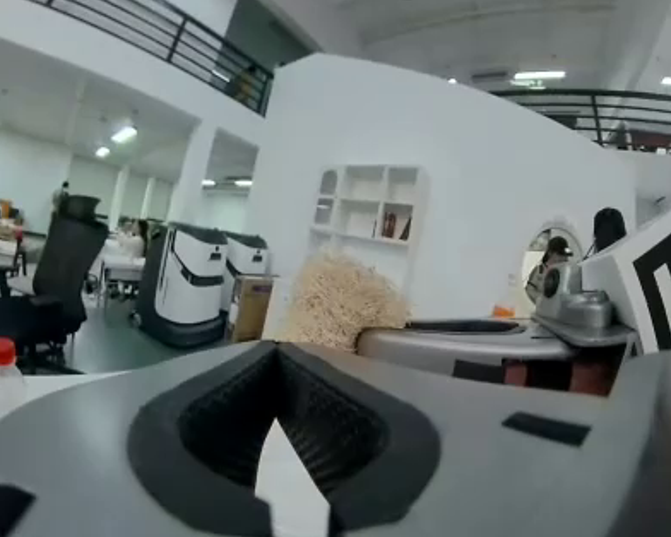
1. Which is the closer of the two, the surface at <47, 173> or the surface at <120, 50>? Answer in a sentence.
I'd say the surface at <120, 50>.
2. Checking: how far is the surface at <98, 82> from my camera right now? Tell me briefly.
Maybe 156 cm.
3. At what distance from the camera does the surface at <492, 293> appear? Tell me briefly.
About 190 cm.
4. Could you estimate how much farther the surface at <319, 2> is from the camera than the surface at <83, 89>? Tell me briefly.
Estimated 165 cm.
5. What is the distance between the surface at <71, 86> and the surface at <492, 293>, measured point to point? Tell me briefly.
Around 470 cm.
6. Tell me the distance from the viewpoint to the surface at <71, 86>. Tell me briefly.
149 cm or so.
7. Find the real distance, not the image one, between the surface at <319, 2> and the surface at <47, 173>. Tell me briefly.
About 668 cm, straight-line.
